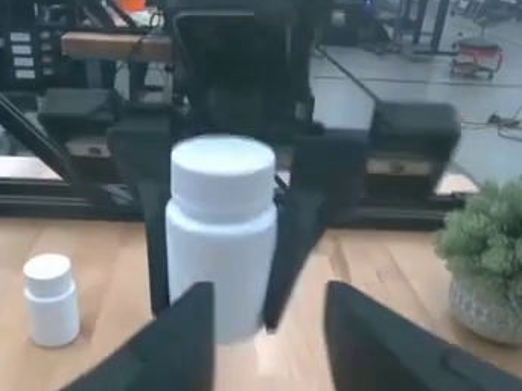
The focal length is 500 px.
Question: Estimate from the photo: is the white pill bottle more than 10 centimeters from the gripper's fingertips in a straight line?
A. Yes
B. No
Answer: B

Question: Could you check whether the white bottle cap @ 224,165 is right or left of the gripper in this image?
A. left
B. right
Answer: A

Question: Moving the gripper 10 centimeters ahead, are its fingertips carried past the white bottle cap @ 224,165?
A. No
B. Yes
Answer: B

